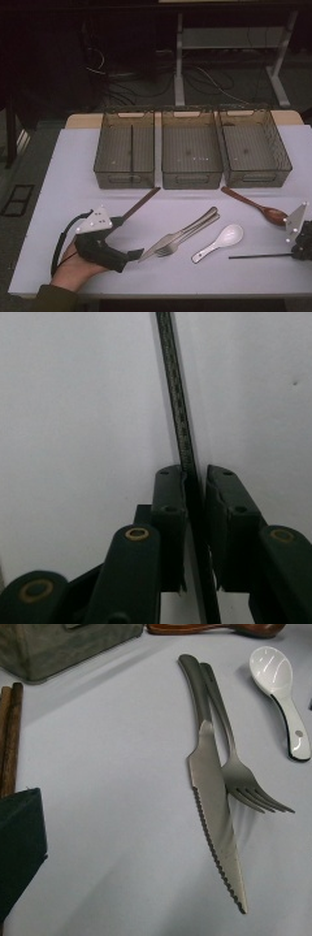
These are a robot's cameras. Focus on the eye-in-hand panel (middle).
Work out how far the black chopstick at <175, 401> is from the camera's viewpoint.
(A) 99 millimeters (B) 46 millimeters
Answer: A
Check whether the distance from the camera to the point at <198, 361> exceeds 64 millimeters.
(A) No (B) Yes
Answer: B
How far back from the lens is the point at <71, 542>?
(A) 108 millimeters (B) 62 millimeters
Answer: A
What's the depth of the point at <34, 461> in this frame?
(A) 103 millimeters (B) 62 millimeters
Answer: A
What distance is the point at <109, 326> from the camera at?
(A) 95 millimeters (B) 59 millimeters
Answer: A
Quick one: depth of the point at <202, 458>?
(A) 187 millimeters (B) 627 millimeters (C) 102 millimeters (D) 343 millimeters
Answer: C
Is the point at <4, 485> more than 70 millimeters from where the picture was taken?
(A) No (B) Yes
Answer: B
Camera-to-point at <27, 335> range?
(A) 28 millimeters (B) 179 millimeters (C) 96 millimeters (D) 52 millimeters
Answer: C
